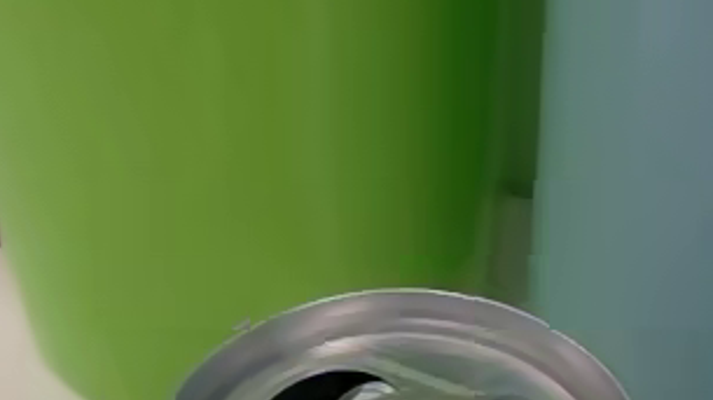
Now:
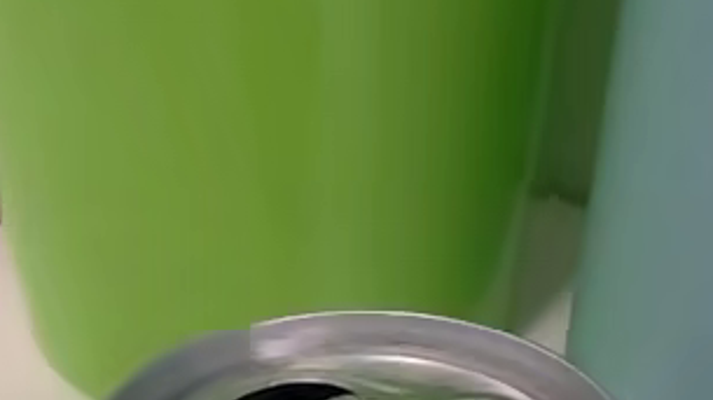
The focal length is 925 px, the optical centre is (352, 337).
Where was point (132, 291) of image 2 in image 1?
[123, 299]
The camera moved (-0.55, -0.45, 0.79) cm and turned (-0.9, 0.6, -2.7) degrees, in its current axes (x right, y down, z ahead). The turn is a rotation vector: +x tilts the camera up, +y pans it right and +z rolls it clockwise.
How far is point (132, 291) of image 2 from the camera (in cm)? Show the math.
Match in image 1: (123, 299)
Lens distortion: small
Without the rotation = (123, 299) rotated by (0.9, -0.6, 2.7) degrees = (115, 273)
Shift in y = 273 - 291 = -18 px
Pixels from centre = 273 - 337 = -64 px
Depth = (focal length * move down - pixels from centre * move ahead) / shift = (925 * (-0.45) - (-64) * 0.79) / (-18) = (-416.25 - (-50.56)) / (-18) = -365.69 / (-18) = 20.3 cm
